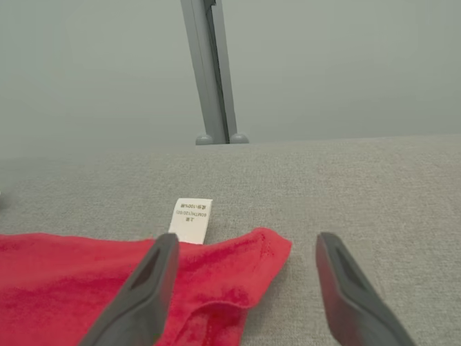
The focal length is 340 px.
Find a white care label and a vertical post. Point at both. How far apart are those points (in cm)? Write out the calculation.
White care label: at (190, 219), depth: about 22.5 cm
Vertical post: at (208, 53), depth: about 63.4 cm
Gap across the image: about 30.2 cm
Depth gap = 63.4 - 22.5 = 40.9 cm
Straight-line distance = sqrt(gap across the image^2 + depth gap^2) = sqrt(30.2^2 + 40.9^2) = 50.8 cm
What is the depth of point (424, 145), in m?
0.33
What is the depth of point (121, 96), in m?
0.69
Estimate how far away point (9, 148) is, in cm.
80.2
